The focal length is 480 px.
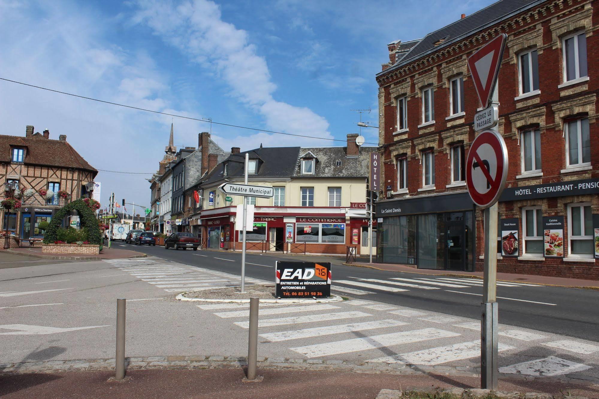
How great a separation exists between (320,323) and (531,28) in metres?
16.7

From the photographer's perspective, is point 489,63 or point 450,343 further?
point 450,343

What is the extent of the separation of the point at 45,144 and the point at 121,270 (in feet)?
112

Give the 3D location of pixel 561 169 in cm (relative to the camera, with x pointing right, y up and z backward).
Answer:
(962, 112, -1764)

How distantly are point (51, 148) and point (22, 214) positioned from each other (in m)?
7.09

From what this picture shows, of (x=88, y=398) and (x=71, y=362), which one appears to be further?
(x=71, y=362)

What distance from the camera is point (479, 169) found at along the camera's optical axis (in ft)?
12.6

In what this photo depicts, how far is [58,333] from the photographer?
7113 mm

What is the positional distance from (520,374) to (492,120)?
2913mm

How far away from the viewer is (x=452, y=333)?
7.10 meters

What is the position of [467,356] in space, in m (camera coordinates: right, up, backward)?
(2.04, -1.90, -5.82)

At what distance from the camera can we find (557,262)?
57.9 ft

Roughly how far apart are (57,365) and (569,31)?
1939 cm

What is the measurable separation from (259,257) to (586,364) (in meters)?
24.0

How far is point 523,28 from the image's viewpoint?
63.1 ft

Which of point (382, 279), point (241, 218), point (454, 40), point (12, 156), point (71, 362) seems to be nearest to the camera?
point (71, 362)

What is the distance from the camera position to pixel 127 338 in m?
6.67

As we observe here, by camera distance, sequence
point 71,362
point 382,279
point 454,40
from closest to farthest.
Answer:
point 71,362
point 382,279
point 454,40

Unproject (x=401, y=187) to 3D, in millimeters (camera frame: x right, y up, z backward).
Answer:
(5445, 618, -25703)

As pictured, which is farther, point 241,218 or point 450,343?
point 241,218

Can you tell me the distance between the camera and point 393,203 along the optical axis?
25.6 m

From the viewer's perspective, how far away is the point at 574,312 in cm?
919

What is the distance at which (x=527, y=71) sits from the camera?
19250mm
